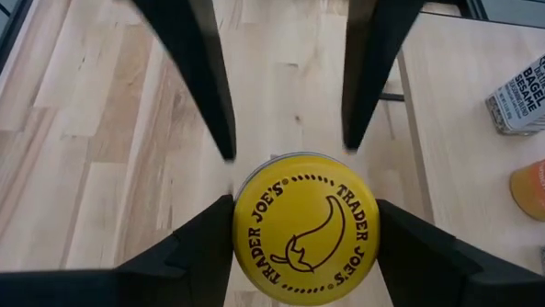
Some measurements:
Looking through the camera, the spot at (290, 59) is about 18.5 inches away.
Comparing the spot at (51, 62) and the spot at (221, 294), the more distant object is the spot at (51, 62).
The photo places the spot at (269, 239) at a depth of 3.6 inches.
